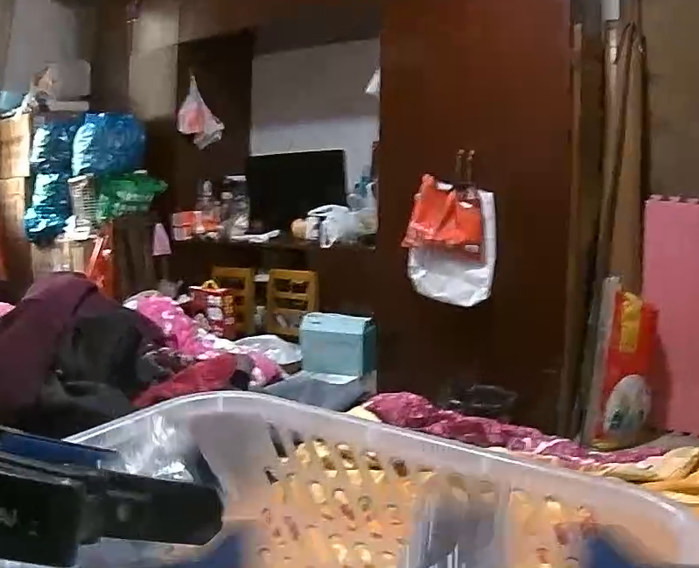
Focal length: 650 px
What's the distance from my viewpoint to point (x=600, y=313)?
It's 2.36 m away.
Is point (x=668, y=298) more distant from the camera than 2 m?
yes
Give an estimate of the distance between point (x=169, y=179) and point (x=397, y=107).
It's about 1.32 m.
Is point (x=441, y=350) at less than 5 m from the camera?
yes
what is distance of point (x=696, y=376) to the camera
2.35 m.
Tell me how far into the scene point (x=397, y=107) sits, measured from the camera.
Roughly 2.53 m from the viewpoint.
